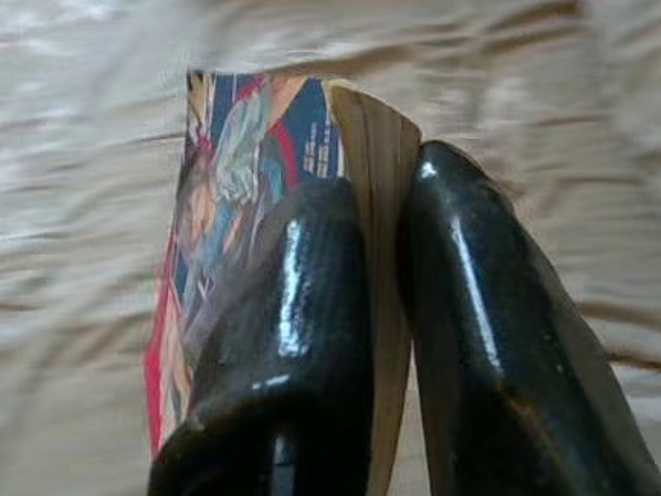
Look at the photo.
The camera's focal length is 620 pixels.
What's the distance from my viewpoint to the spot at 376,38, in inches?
around 27 inches
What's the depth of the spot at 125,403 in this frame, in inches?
around 18 inches
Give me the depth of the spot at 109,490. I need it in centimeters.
around 42 centimeters
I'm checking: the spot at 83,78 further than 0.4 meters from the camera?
yes
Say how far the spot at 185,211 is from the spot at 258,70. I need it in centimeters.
around 54 centimeters
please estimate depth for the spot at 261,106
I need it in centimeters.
around 13 centimeters
